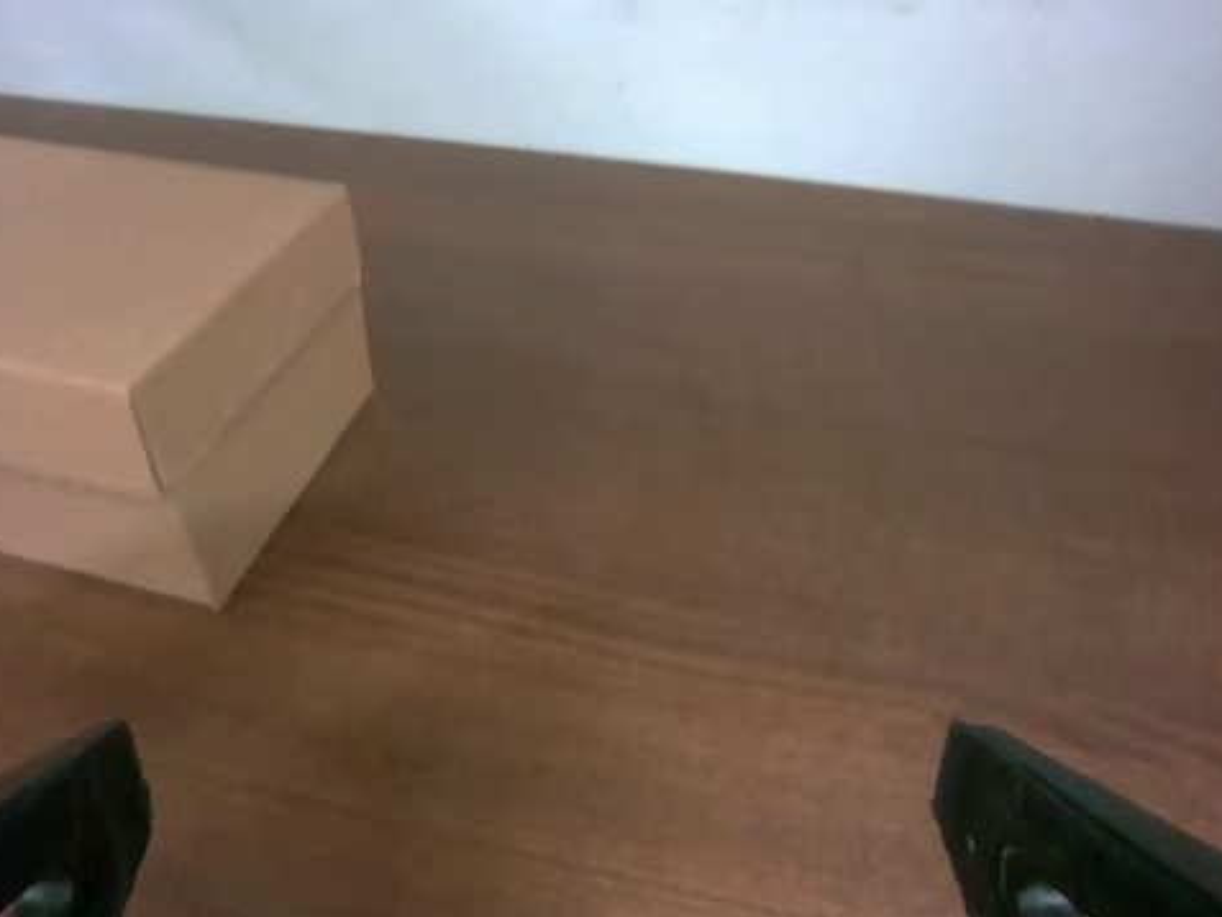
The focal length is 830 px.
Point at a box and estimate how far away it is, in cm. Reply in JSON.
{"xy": [57, 382], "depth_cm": 23.0}
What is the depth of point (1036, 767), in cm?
8.0
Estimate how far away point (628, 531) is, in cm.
32.8
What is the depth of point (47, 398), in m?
0.235
